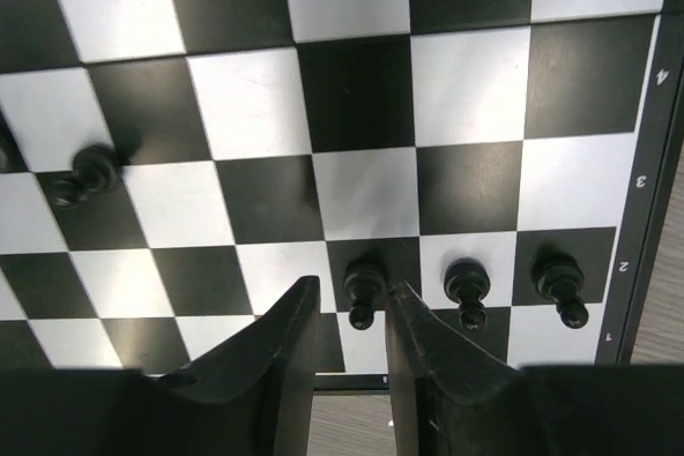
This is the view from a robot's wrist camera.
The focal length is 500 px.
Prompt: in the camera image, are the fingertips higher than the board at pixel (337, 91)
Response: no

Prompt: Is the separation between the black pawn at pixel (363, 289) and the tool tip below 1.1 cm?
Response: no

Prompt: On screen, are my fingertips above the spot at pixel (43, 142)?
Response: no

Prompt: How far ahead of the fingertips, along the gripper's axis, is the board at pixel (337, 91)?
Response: roughly 3.9 cm

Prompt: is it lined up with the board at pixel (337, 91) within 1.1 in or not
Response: no

